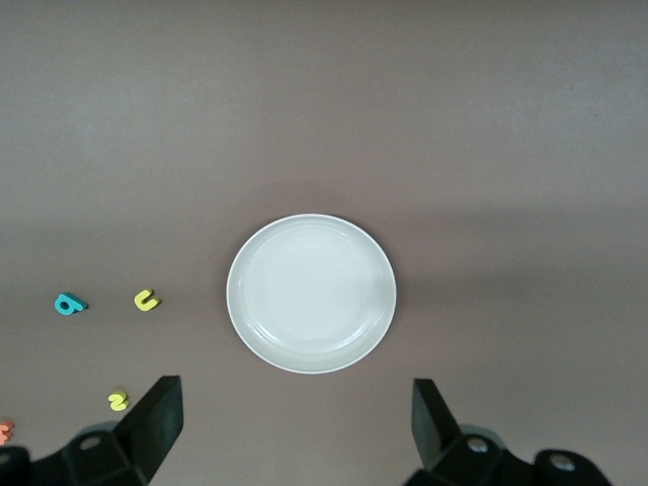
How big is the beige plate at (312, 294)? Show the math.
True span ≈ 19.9 cm
Opposite edges: (226, 294), (396, 294)
Apparent span = 396 − 226 = 170 px
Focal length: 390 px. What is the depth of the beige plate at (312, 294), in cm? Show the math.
Depth = focal length × true span / apparent span = 390 × 19.9 / 170 = 45.7 cm
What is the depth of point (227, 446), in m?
0.533
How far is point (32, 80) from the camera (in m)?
0.429
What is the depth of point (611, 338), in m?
0.492
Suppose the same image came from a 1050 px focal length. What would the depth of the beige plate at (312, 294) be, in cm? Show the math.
Depth = focal length × true span / apparent span = 1050 × 19.9 / 170 = 122.9 cm
